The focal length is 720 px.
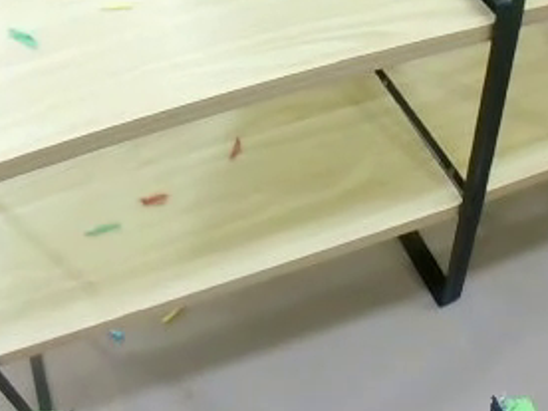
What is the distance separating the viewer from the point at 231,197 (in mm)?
596

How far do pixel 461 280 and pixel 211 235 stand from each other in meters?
0.252

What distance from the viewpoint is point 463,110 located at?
2.104 feet

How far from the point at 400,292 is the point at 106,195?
30.4 centimetres

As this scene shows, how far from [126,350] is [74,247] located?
0.160 m

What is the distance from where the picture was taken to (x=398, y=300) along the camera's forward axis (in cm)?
70.4

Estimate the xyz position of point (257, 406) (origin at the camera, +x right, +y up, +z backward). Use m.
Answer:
(-0.015, -0.184, -0.645)

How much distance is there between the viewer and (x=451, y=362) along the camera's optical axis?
659mm

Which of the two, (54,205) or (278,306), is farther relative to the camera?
(278,306)

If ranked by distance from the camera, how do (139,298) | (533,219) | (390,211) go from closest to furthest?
1. (139,298)
2. (390,211)
3. (533,219)

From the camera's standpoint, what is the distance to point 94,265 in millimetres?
562

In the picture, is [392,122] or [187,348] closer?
[392,122]

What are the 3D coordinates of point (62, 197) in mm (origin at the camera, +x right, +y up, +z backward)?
(-184, 8, -611)

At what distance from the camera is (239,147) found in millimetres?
633

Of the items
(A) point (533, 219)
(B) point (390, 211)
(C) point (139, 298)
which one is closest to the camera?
(C) point (139, 298)

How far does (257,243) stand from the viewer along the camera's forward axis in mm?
566

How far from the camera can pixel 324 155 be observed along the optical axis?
24.35 inches

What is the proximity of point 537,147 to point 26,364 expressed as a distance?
0.531 metres

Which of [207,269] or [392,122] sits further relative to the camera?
[392,122]

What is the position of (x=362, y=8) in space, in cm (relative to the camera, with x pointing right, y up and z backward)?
(5.7, 12.7, -45.1)

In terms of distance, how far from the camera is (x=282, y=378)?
26.08 inches

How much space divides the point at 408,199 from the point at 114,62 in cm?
26.9

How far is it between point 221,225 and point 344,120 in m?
0.155
